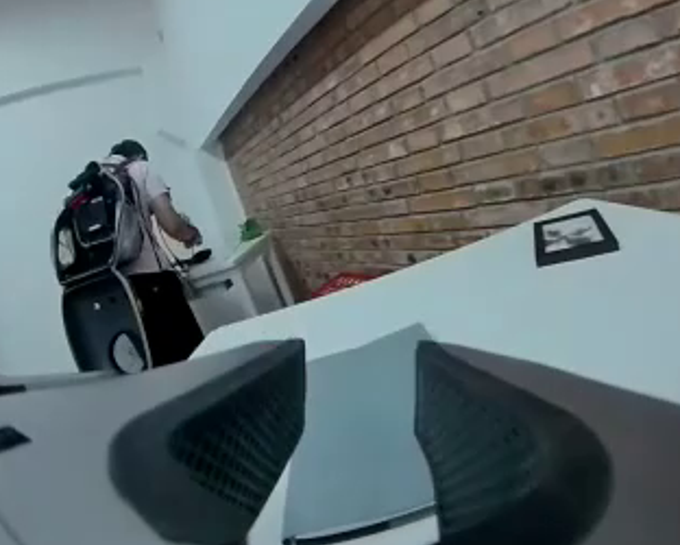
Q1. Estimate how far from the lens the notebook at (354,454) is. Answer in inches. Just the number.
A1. 10.6

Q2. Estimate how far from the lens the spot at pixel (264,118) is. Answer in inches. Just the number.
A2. 56.5

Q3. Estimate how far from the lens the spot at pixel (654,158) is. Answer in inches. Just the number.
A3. 16.0

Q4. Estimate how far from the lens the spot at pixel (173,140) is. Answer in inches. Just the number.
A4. 79.1

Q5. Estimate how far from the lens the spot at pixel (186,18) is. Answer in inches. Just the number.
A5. 54.1

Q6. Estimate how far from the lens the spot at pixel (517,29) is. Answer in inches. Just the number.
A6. 18.4

